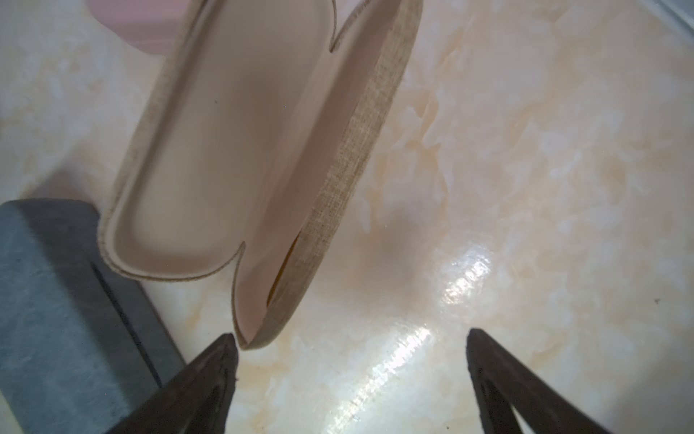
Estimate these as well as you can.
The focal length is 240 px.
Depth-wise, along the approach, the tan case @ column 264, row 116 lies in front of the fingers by 8.8 centimeters.
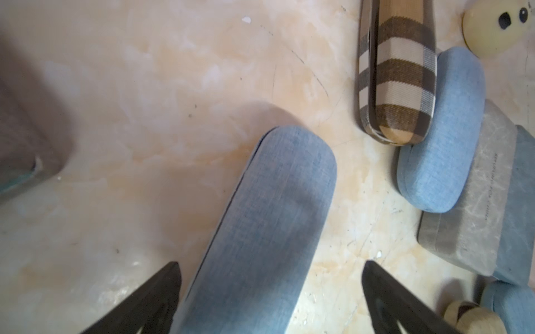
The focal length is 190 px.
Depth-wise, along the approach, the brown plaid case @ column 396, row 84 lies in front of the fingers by 9.0 centimeters.
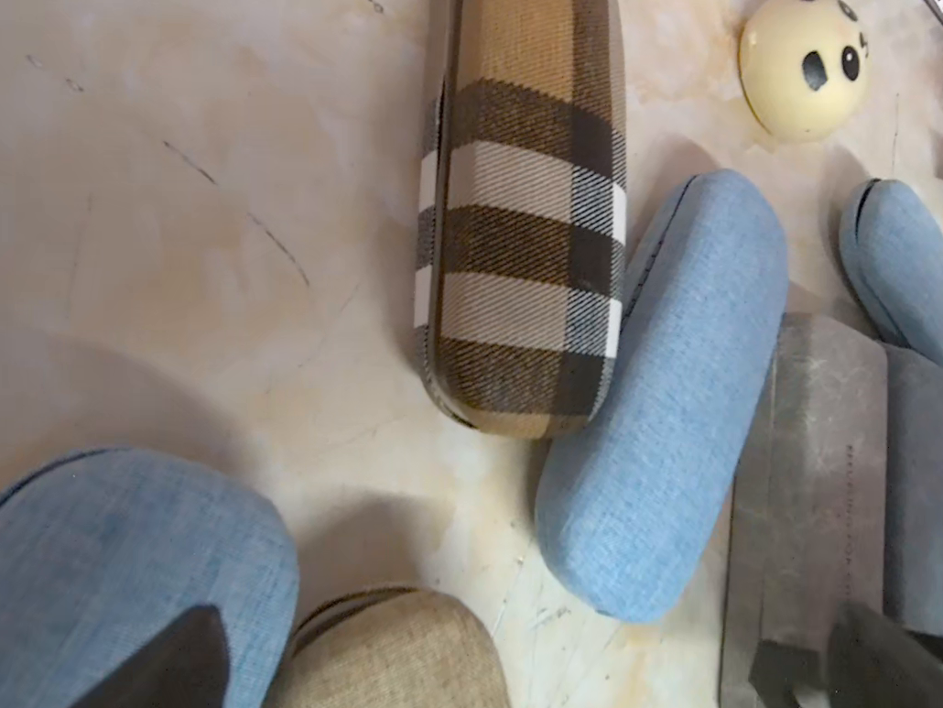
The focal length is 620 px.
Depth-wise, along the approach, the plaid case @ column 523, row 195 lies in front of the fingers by 9.4 centimeters.
